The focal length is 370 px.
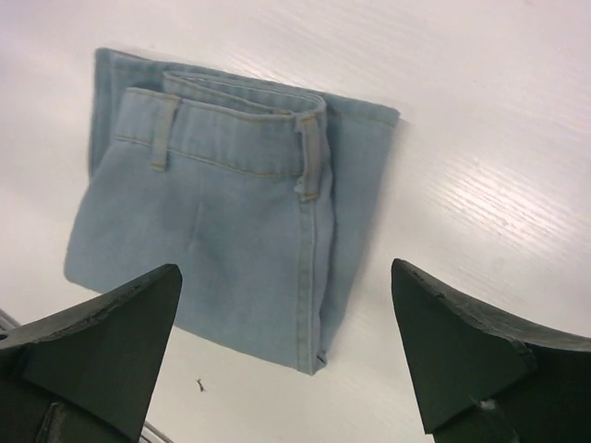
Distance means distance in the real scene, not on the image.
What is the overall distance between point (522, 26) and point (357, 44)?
10.6 centimetres

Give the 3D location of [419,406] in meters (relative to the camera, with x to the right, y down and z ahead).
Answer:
(0.039, 0.059, 0.117)

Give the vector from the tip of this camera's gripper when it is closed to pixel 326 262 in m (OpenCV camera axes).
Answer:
(0.027, 0.009, 0.121)

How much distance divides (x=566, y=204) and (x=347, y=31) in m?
0.191

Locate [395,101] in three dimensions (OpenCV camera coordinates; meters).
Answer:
(0.070, -0.087, 0.258)

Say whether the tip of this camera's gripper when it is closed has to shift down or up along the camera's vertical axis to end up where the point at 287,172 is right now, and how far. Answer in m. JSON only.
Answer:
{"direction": "up", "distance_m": 0.057}

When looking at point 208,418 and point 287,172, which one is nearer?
point 287,172

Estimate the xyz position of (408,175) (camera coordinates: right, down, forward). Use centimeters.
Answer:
(8.0, -3.5, 26.1)

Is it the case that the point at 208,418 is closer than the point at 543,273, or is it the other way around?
the point at 543,273

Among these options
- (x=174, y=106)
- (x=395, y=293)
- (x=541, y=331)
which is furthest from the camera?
(x=174, y=106)

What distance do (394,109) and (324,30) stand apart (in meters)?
0.078

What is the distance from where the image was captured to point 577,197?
0.775 ft

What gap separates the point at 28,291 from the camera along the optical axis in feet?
1.191

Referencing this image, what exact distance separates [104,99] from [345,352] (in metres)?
0.294

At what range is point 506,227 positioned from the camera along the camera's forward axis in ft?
0.816

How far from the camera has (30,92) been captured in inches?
13.19

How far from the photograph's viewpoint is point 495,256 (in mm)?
252

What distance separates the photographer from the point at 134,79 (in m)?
0.305

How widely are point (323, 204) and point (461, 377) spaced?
190 millimetres

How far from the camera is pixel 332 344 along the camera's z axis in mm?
288

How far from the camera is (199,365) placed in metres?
0.321

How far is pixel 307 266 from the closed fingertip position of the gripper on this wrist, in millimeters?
123

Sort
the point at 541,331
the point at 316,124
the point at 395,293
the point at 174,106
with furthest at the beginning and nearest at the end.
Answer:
the point at 174,106 → the point at 316,124 → the point at 395,293 → the point at 541,331

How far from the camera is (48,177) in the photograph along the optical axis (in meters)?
0.341

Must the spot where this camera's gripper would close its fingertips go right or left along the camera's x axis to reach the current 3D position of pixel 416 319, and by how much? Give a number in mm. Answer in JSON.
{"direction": "right", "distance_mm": 44}

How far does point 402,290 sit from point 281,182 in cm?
15.4

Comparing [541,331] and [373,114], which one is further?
[373,114]
